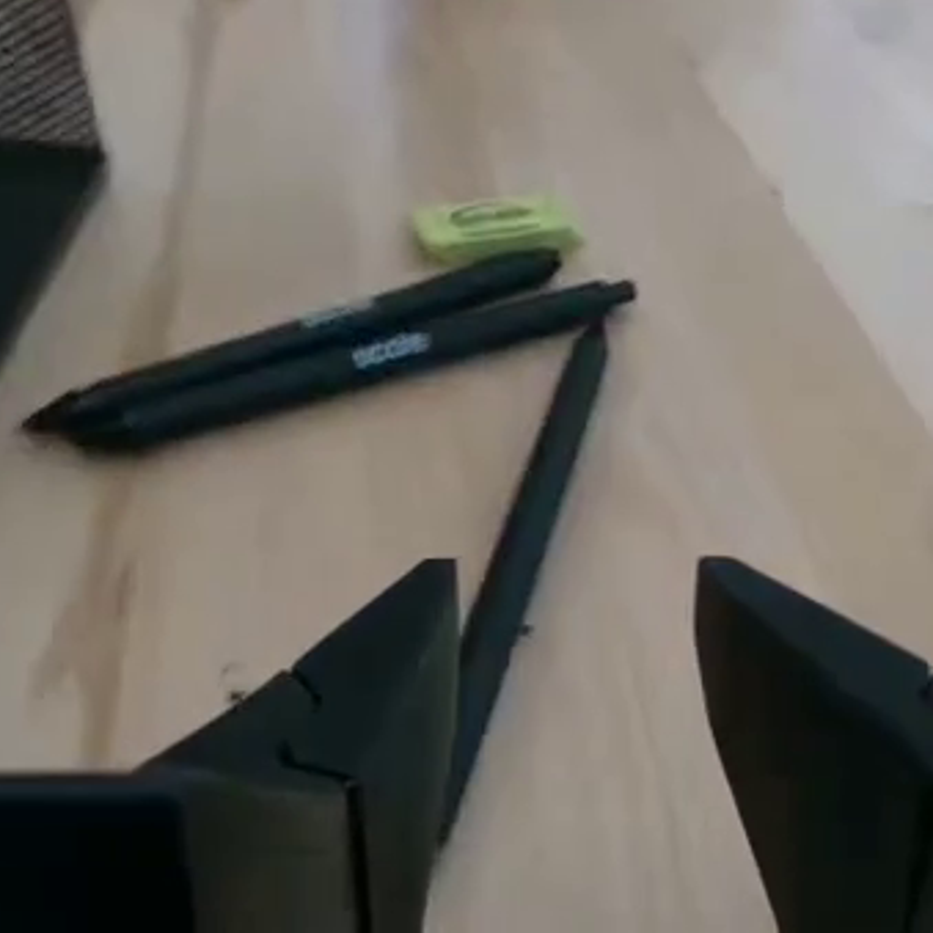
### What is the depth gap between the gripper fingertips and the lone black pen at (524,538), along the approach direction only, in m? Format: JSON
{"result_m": 0.067}

